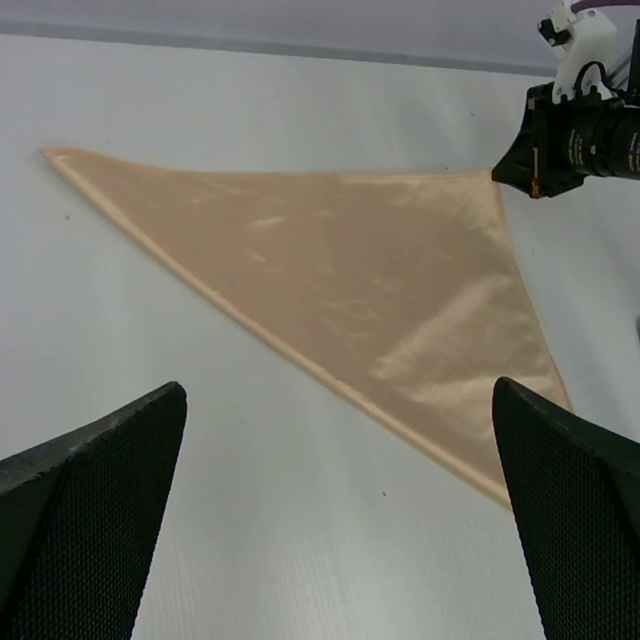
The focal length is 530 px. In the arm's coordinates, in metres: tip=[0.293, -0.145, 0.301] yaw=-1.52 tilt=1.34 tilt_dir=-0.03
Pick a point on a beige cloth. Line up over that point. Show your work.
Beige cloth: at (378, 279)
Going straight down, the gripper lands at: (213, 503)
Error right in the picture ≈ 0.139 m
Error up in the picture ≈ 0.218 m
Picture right, in the arm's axes = (cos(yaw), sin(yaw)) = (cos(-1.52), sin(-1.52)) = (0.051, -0.999)
Picture up, in the arm's axes = (-sin(yaw), cos(yaw)) = (0.999, 0.051)
Move = error right × picture right + error up × picture up = 0.139 × (0.051, -0.999) + 0.218 × (0.999, 0.051) = (0.225, -0.128) m
Goal = tip + move = (0.293, -0.145) + (0.225, -0.128) = (0.518, -0.273) m
Distance to move = √(0.225² + (-0.128)²) = 0.259 m
Lined up already (within 0.02 m)? 0.259 ≥ 0.02, so no
